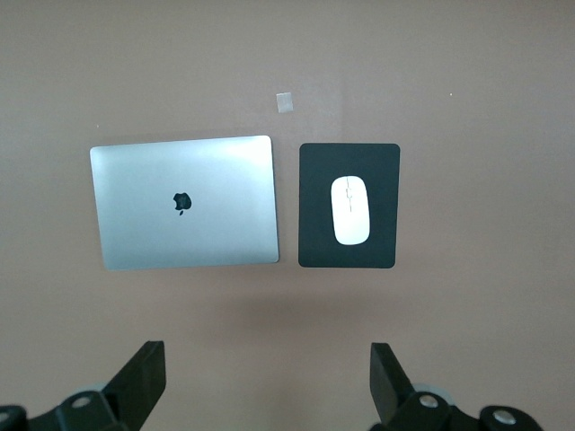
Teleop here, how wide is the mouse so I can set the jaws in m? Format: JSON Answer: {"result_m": 0.059}
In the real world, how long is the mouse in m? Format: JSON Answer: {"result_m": 0.115}
